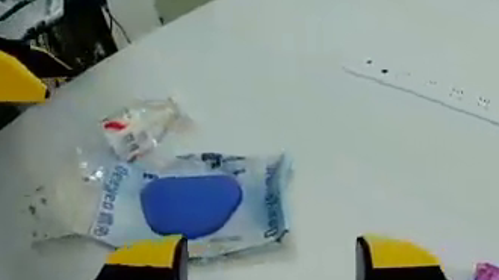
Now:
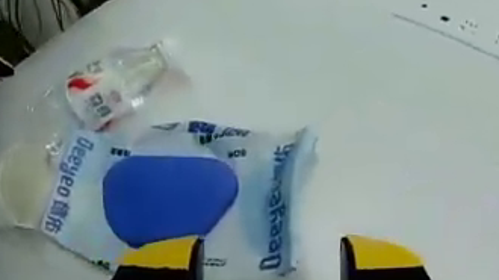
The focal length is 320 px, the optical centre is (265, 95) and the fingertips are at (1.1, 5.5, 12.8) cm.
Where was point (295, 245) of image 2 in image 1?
[287, 219]
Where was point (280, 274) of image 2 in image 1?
[277, 239]
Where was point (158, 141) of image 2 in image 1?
[179, 167]
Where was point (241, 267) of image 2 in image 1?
[249, 239]
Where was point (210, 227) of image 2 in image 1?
[226, 219]
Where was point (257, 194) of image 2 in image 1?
[256, 196]
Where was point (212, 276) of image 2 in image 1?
[229, 248]
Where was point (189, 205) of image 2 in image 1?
[210, 206]
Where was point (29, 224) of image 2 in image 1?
[81, 232]
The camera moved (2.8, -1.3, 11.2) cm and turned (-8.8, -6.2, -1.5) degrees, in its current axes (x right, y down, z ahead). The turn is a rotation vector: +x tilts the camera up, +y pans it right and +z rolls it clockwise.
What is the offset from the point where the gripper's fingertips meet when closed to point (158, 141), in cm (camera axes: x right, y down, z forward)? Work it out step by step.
Match in image 1: (179, 167)
Lens distortion: small
With the camera's turn undone = (179, 167) rotated by (8.8, 6.2, 1.5) degrees = (216, 114)
Disparity in x = 216 - 158 = 58 px
Pixels from centre = 216 - 265 = -49 px
Depth = (focal length * move right - pixels from centre * move ahead) / disparity = (320 * 2.8 - (-49) * 11.2) / 58 = (896 - (-548.8)) / 58 = 1444.8 / 58 = 24.9 cm
Right of the camera ≈ -8.7 cm
Down from the camera ≈ 3.7 cm
From the fingertips = (right, down, depth) - fingertips = (-8.7, 3.7, 24.9) - (1.1, 5.5, 12.8) = (-9.8, -1.8, 12.1) cm
Would closing now pinch that exact spot? no
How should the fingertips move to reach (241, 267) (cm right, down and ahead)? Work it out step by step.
Match in image 1: (249, 239)
Lens distortion: noticeable, but triangulation still works here
With the camera's turn undone = (249, 239) rotated by (8.8, 6.2, 1.5) degrees = (281, 183)
Disparity in y = 183 - 267 = -84 px
Pixels from centre = 183 - 95 = 88 px
Depth = (focal length * move down - pixels from centre * move ahead) / disparity = (320 * (-1.3) - 88 * 11.2) / (-84) = (-416 - 985.6) / (-84) = -1401.6 / (-84) = 16.7 cm
Right of the camera ≈ -1.4 cm
Down from the camera ≈ 10.0 cm
From the fingertips = (right, down, depth) - fingertips = (-1.4, 10.0, 16.7) - (1.1, 5.5, 12.8) = (-2.5, 4.5, 3.9) cm
Would closing now pinch that exact spot? no
